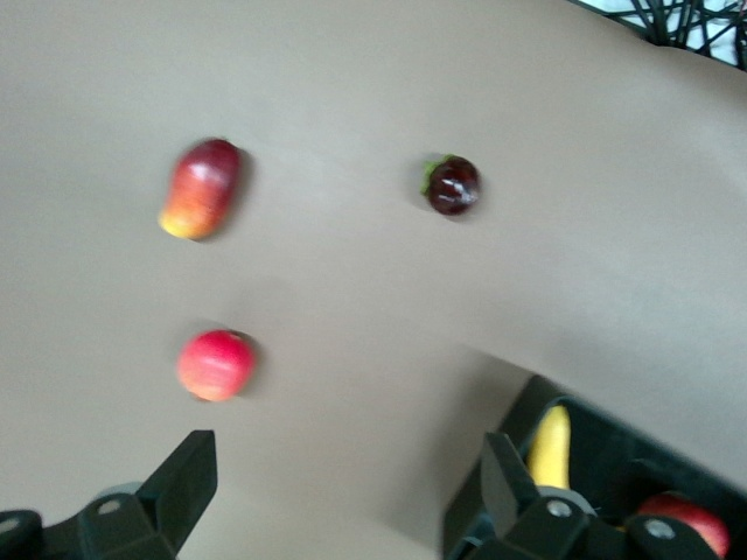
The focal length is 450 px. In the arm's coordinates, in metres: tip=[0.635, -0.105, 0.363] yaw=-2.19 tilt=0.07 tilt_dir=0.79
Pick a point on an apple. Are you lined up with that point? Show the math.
Apple: pixel (216, 361)
Spot straight below the gripper: (391, 314)
Error right in the picture: about -0.188 m
Error up in the picture: about -0.042 m
Picture right, in the arm's axes = (cos(yaw), sin(yaw)) = (cos(-2.19), sin(-2.19)) = (-0.580, -0.814)
Picture up, in the arm's axes = (-sin(yaw), cos(yaw)) = (0.814, -0.580)
Move = error right * picture right + error up * picture up = -0.188 * (-0.580, -0.814) + (-0.042) * (0.814, -0.580) = (0.075, 0.177) m
Target = tip + move = (0.635, -0.105) + (0.075, 0.177) = (0.710, 0.072) m
Distance to move = sqrt(0.075^2 + 0.177^2) = 0.192 m
Lined up (within 0.02 m)? 0.192 >= 0.02, so no
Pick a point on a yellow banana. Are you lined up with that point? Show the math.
Yellow banana: pixel (549, 455)
Spot straight below the gripper: (391, 314)
Error right in the picture: about 0.168 m
Error up in the picture: about -0.147 m
Picture right, in the arm's axes = (cos(yaw), sin(yaw)) = (cos(-2.19), sin(-2.19)) = (-0.580, -0.814)
Picture up, in the arm's axes = (-sin(yaw), cos(yaw)) = (0.814, -0.580)
Move = error right * picture right + error up * picture up = 0.168 * (-0.580, -0.814) + (-0.147) * (0.814, -0.580) = (-0.217, -0.051) m
Target = tip + move = (0.635, -0.105) + (-0.217, -0.051) = (0.418, -0.156) m
Distance to move = sqrt((-0.217)^2 + (-0.051)^2) = 0.223 m
Lined up (within 0.02 m)? 0.223 >= 0.02, so no
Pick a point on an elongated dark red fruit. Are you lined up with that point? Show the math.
Elongated dark red fruit: pixel (206, 174)
Spot straight below the gripper: (391, 314)
Error right in the picture: about -0.192 m
Error up in the picture: about 0.158 m
Picture right, in the arm's axes = (cos(yaw), sin(yaw)) = (cos(-2.19), sin(-2.19)) = (-0.580, -0.814)
Picture up, in the arm's axes = (-sin(yaw), cos(yaw)) = (0.814, -0.580)
Move = error right * picture right + error up * picture up = -0.192 * (-0.580, -0.814) + 0.158 * (0.814, -0.580) = (0.240, 0.065) m
Target = tip + move = (0.635, -0.105) + (0.240, 0.065) = (0.875, -0.040) m
Distance to move = sqrt(0.240^2 + 0.065^2) = 0.249 m
Lined up (within 0.02 m)? 0.249 >= 0.02, so no
